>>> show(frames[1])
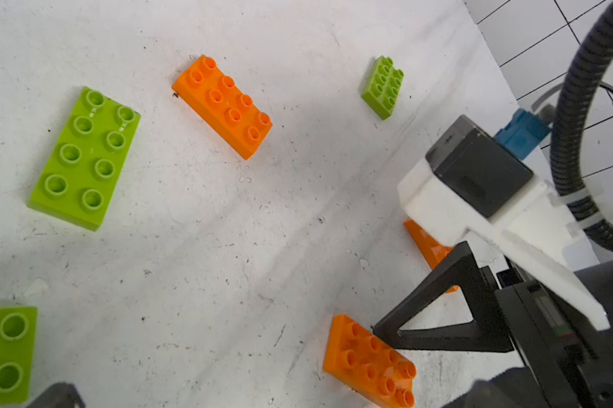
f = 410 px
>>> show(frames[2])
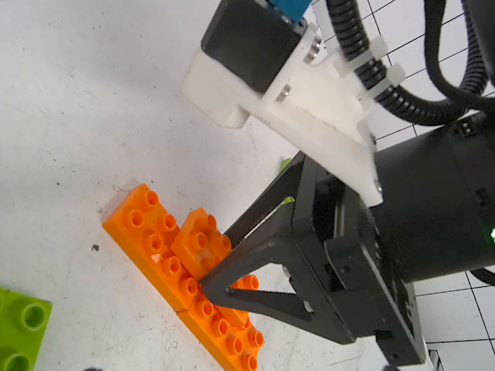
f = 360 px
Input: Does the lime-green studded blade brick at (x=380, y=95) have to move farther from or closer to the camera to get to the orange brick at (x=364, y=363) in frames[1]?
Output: Closer.
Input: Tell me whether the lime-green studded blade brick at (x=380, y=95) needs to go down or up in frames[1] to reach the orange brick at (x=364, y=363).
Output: Down.
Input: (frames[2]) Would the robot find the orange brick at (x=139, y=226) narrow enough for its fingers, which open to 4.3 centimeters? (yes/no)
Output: Yes.
